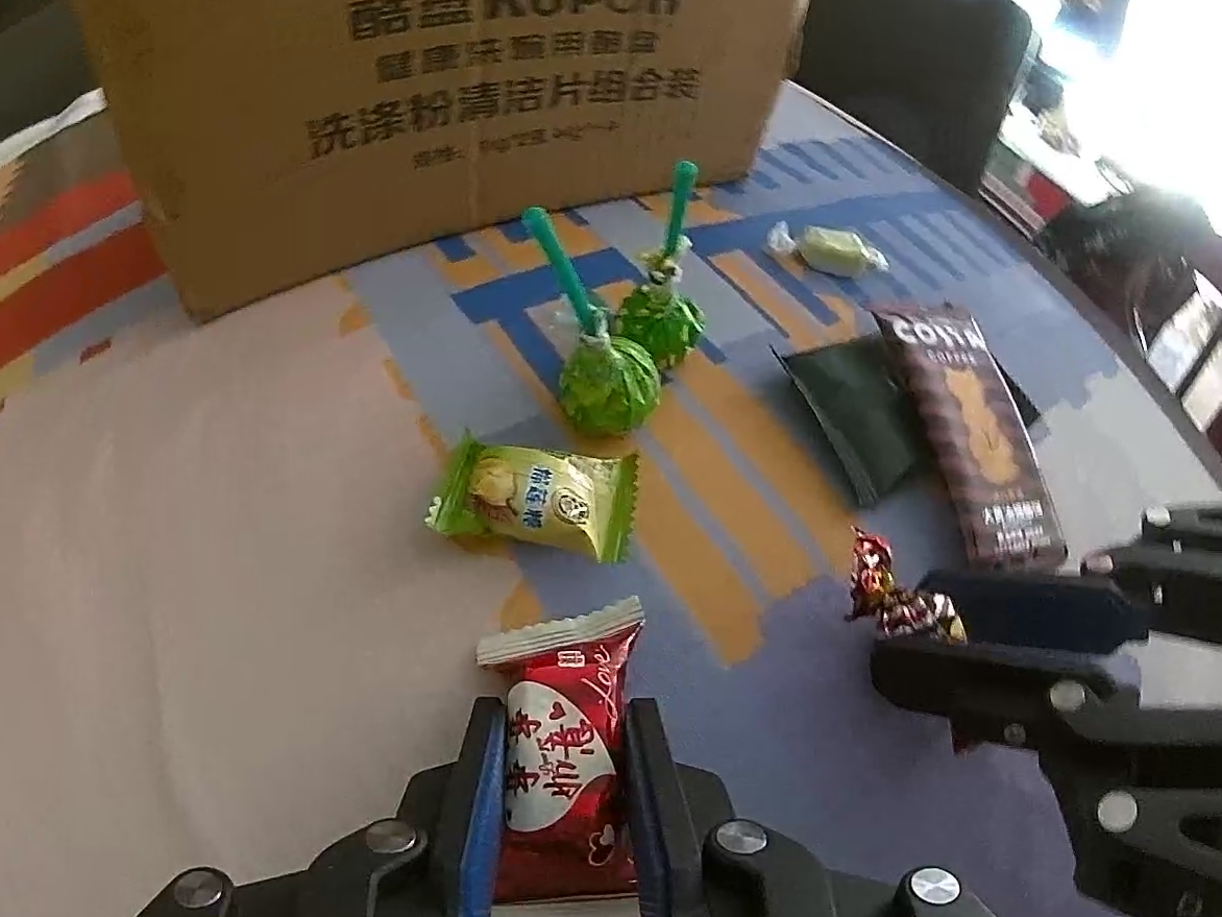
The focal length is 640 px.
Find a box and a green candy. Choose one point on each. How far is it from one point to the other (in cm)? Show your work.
Box: pixel (348, 54), depth ~ 12.4 cm
Green candy: pixel (609, 380), depth ~ 14.7 cm
Gap in the image plane ~ 11.3 cm
Depth gap = 14.7 - 12.4 = 2.3 cm
Total distance = sqrt(gap in the image plane**2 + depth gap**2) = sqrt(11.3**2 + 2.3**2) = 11.5 cm
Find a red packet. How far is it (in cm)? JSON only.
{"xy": [562, 790], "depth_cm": 10.4}
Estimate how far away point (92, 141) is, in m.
0.274
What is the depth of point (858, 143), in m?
0.279
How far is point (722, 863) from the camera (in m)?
0.073
